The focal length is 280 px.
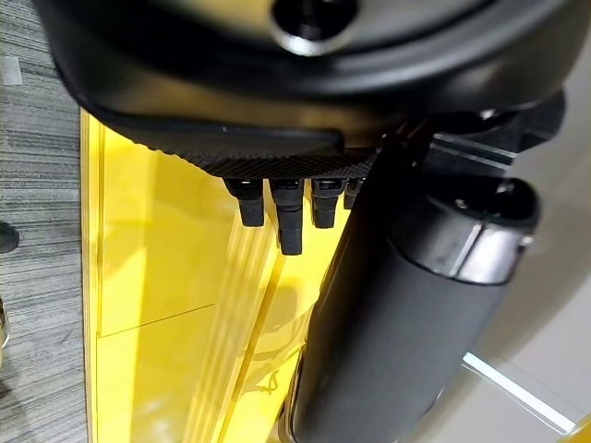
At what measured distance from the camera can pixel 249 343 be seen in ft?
0.756

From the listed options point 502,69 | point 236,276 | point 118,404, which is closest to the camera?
point 502,69

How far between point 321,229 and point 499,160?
16.3 cm

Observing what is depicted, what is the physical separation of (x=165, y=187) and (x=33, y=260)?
0.365m

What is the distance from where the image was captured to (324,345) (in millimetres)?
76

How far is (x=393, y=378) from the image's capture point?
0.218 ft

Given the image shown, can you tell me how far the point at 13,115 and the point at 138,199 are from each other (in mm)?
280

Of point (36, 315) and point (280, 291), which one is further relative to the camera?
point (36, 315)

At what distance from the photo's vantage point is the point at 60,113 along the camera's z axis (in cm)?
54.4

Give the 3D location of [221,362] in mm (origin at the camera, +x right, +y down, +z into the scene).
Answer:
(-78, 115, 249)

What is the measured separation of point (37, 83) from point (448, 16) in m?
0.753

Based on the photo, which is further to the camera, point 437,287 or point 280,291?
point 280,291

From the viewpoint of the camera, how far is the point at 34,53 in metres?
0.501

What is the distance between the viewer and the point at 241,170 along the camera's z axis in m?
0.087

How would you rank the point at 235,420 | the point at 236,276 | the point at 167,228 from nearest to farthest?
the point at 236,276, the point at 235,420, the point at 167,228

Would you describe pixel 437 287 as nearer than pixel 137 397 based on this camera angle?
Yes

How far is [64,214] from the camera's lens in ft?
2.005

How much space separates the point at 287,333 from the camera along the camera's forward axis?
10.24 inches

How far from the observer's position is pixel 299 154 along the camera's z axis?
6.5 centimetres

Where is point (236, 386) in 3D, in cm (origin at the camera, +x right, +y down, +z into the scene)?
(-6.4, 13.6, 24.8)

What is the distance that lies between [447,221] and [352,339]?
35 millimetres

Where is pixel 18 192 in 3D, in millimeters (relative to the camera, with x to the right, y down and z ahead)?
(-573, -80, 547)

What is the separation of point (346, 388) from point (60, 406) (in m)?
1.120
